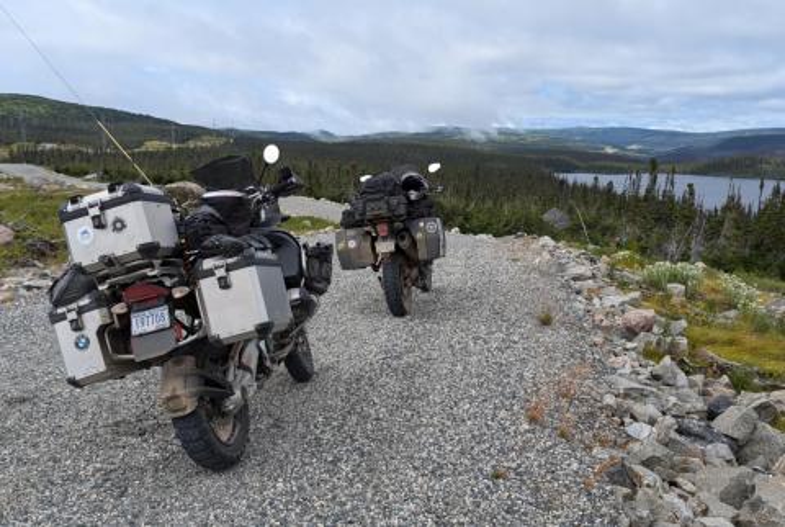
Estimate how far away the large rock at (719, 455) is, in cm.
585.0
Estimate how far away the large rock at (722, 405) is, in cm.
734.0
